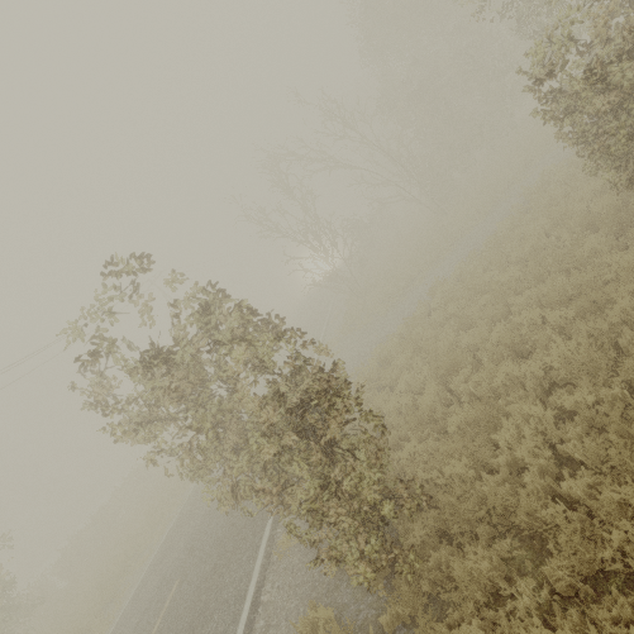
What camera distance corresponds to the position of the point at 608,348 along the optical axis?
6.16 metres

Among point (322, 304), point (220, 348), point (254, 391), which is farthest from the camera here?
point (322, 304)

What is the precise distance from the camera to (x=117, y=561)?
1659 cm

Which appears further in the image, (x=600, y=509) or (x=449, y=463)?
(x=449, y=463)

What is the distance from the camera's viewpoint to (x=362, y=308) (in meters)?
21.0

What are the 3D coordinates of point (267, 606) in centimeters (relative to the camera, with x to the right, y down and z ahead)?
(-95, 562, 769)

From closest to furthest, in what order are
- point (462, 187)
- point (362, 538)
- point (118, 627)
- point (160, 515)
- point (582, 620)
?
point (582, 620) < point (362, 538) < point (118, 627) < point (160, 515) < point (462, 187)

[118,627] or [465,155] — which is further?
[465,155]

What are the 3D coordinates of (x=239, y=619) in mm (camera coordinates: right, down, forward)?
(-1507, 5936, 7790)

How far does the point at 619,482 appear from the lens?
468 centimetres

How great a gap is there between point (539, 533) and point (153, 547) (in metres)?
16.2

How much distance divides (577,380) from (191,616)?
947 cm

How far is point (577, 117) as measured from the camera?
7076mm

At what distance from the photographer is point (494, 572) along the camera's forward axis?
4.81m

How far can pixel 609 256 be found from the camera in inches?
317

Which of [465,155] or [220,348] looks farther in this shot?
[465,155]

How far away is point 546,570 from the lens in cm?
407
